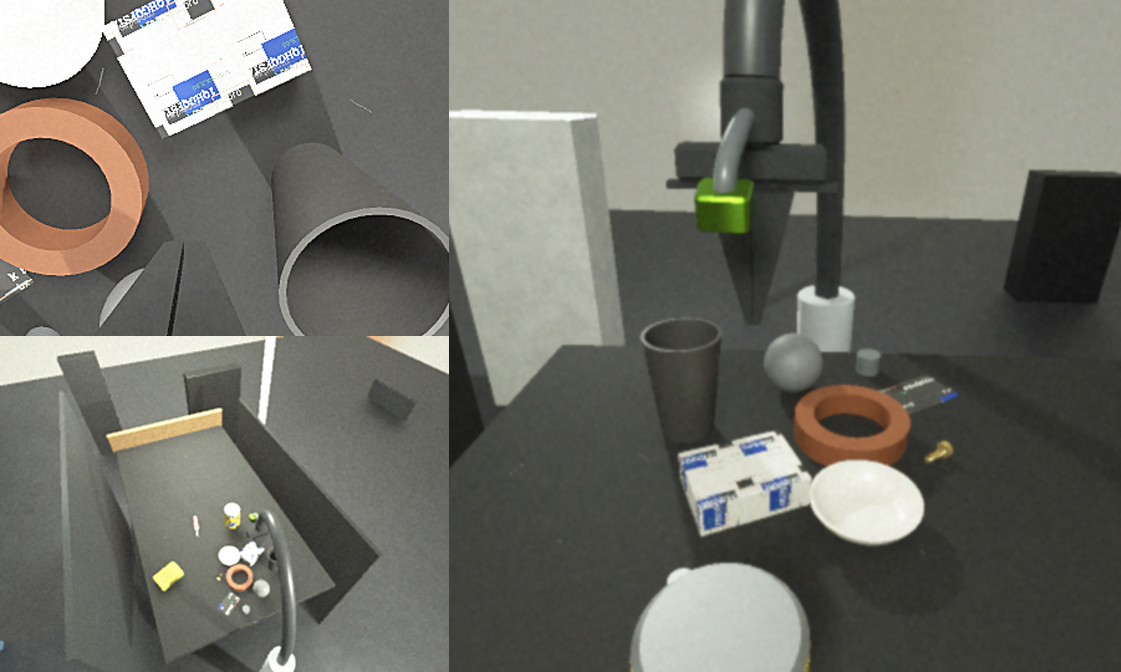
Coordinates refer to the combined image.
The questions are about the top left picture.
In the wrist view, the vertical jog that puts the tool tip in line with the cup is 6.8 centimeters down.
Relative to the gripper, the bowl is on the left.
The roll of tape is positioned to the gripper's left.
